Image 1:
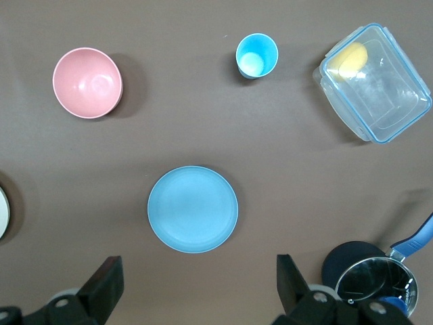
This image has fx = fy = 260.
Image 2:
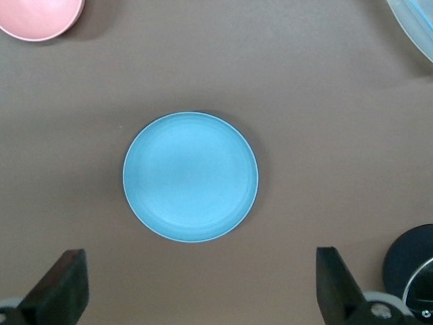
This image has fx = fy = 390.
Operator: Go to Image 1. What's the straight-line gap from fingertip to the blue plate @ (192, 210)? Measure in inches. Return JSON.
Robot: {"value_in": 17}
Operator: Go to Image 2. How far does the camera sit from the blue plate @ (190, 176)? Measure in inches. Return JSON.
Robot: {"value_in": 23}
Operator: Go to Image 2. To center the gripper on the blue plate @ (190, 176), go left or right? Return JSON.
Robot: {"value": "left"}
